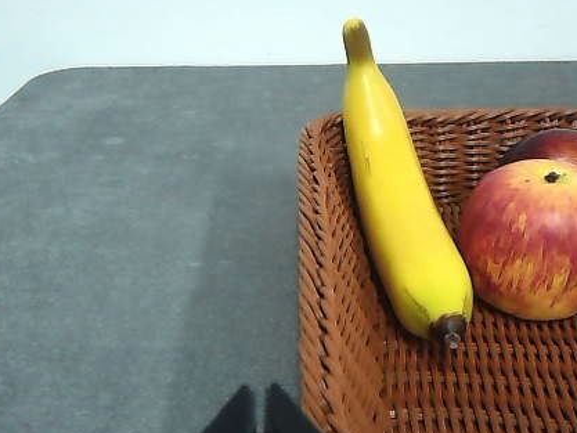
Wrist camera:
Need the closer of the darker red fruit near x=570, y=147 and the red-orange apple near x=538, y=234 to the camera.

The red-orange apple

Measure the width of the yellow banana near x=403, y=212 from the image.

~0.038 m

